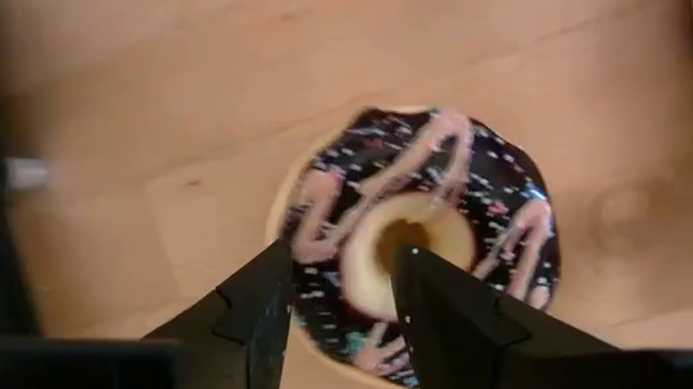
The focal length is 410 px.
Give the straight-line distance between the chocolate-iced sprinkled donut seen at <418, 179> and the tool tip. Measure in cm. Number only.
3.1
